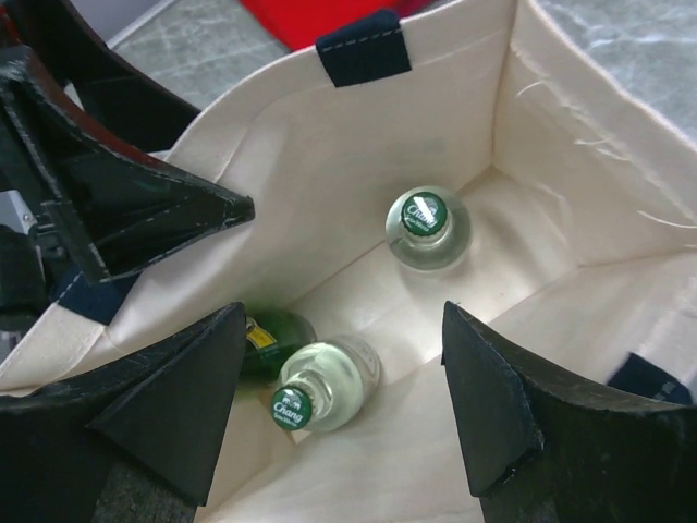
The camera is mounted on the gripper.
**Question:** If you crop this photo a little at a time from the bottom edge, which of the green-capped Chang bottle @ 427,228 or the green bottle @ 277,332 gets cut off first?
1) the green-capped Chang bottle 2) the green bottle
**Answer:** 2

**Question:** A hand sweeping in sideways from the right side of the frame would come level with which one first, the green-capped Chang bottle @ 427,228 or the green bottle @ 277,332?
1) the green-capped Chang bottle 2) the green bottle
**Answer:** 1

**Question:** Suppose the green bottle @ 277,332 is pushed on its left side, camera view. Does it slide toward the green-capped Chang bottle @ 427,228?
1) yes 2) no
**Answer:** 1

